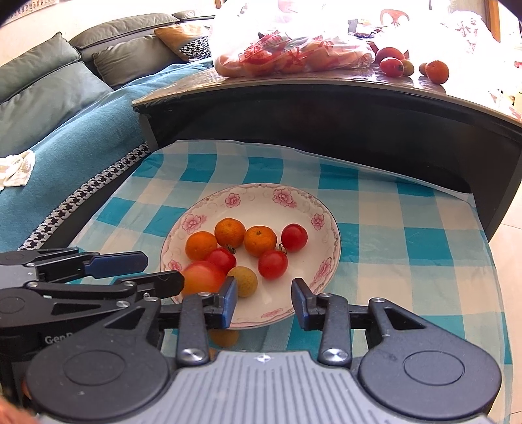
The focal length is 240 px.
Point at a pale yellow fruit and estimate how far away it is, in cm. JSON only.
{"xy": [245, 280], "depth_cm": 21.3}
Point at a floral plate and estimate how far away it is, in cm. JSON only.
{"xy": [261, 196], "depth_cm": 30.1}
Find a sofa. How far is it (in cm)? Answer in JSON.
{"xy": [65, 137], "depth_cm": 31.0}
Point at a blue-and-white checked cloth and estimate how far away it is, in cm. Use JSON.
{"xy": [408, 228], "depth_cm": 25.1}
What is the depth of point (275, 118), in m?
0.311
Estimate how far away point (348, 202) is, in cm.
29.7
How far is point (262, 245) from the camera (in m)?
0.241
